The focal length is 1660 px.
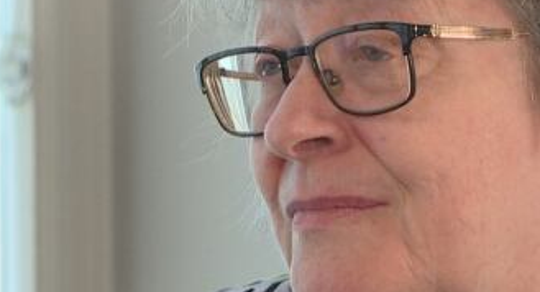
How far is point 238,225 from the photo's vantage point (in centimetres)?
255

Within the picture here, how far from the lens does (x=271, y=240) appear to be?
2.56 meters

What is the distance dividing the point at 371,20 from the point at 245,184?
119 cm

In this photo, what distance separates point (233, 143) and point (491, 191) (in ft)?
4.02

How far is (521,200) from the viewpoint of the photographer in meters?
1.38

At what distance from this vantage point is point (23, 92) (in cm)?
246

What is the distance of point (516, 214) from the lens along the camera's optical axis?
1.38 meters

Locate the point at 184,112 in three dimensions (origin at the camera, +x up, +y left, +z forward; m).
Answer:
(0.05, 0.13, 2.59)

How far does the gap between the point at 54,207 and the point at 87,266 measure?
0.13 m

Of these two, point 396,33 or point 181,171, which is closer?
point 396,33

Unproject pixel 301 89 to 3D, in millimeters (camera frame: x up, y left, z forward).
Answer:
(48, -26, 1406)

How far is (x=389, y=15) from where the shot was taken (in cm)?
137

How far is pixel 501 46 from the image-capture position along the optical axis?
4.49 ft

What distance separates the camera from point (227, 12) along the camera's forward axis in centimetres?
163

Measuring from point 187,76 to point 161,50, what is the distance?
0.06 meters

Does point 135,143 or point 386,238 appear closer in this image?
point 386,238

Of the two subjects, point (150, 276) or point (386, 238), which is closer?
point (386, 238)

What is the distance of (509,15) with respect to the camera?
137 cm

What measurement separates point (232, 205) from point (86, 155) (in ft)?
0.78

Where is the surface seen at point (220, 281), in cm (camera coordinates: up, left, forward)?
(-21, 8, 257)

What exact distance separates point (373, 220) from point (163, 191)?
1.24 m
